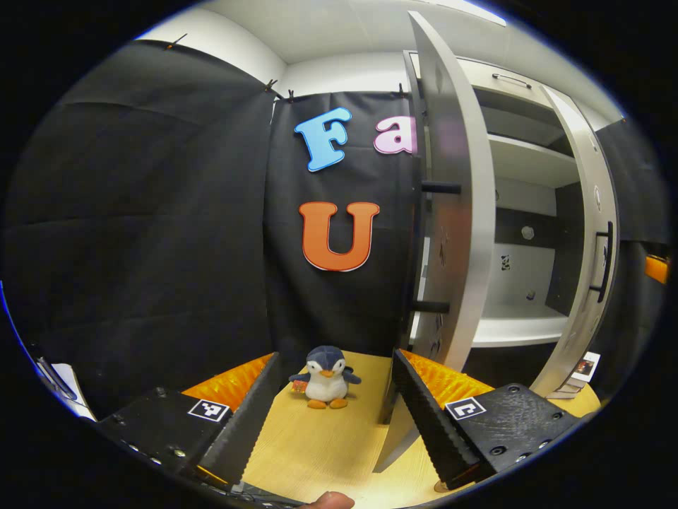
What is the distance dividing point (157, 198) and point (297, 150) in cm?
66.7

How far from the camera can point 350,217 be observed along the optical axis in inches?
36.20

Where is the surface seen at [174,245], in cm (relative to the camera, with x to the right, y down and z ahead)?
(-51.9, -3.4, 57.2)

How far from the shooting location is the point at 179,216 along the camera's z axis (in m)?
0.579

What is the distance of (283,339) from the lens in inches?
41.54

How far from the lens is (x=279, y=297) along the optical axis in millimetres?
1012

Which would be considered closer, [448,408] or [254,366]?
[448,408]

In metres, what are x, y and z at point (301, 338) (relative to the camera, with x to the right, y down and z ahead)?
(-0.190, 0.477, 1.043)

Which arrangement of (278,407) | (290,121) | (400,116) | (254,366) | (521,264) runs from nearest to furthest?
(254,366)
(278,407)
(521,264)
(400,116)
(290,121)

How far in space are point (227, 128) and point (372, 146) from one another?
0.616 meters

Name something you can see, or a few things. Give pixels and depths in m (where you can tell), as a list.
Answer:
- wooden table [316,452]
- shelves [518,329]: 0.362 m
- small penguin plush [325,378]: 0.516 m

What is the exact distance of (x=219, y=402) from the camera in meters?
0.072

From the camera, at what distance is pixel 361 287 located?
937 mm

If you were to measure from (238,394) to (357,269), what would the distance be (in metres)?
0.860

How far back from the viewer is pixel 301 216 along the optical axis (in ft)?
3.150

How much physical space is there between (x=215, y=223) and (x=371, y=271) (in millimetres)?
644

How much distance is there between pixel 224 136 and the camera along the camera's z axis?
672mm

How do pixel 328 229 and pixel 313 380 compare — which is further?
pixel 328 229
